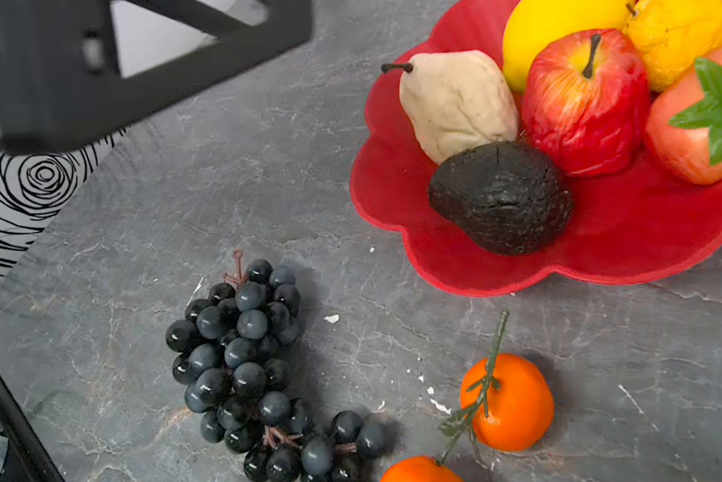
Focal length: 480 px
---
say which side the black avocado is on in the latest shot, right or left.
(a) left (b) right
(b)
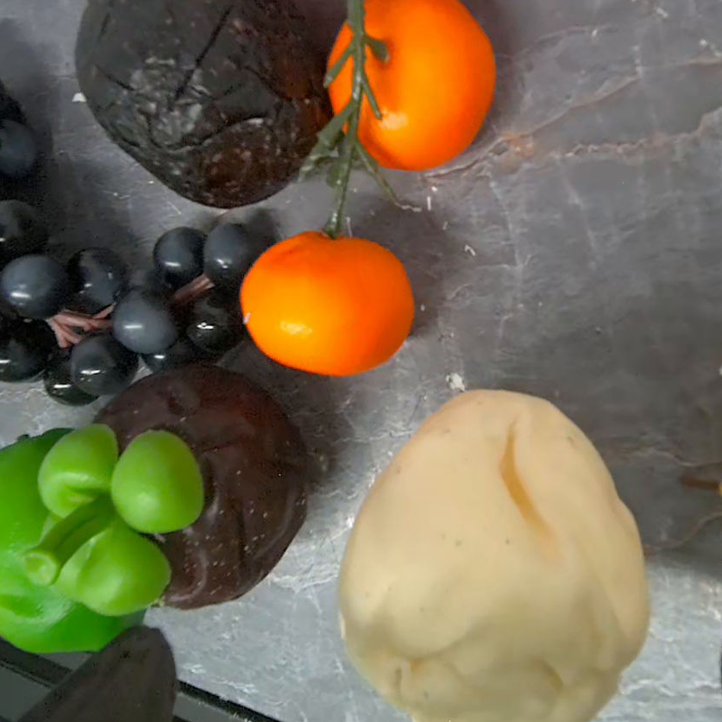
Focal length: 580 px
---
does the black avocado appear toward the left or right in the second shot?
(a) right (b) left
(b)
